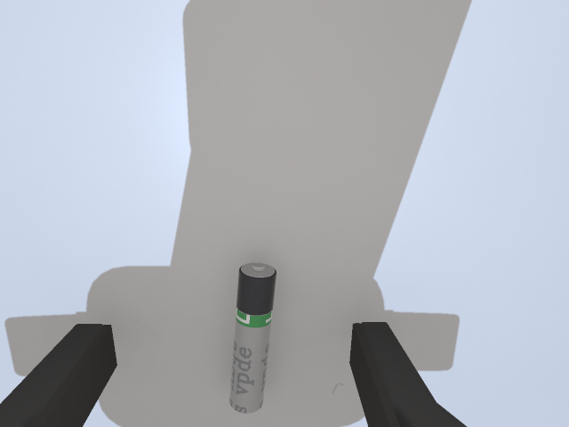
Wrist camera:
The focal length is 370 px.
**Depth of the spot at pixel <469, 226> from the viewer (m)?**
0.108m

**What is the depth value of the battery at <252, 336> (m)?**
0.102m

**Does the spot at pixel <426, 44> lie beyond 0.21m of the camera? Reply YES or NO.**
NO

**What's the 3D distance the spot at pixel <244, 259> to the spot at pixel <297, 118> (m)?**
0.042m

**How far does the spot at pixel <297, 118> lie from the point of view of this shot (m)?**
0.098m

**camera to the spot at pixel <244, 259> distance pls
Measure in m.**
0.107m

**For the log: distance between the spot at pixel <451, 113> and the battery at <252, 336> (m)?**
0.081m

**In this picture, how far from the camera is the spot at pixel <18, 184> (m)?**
0.099m

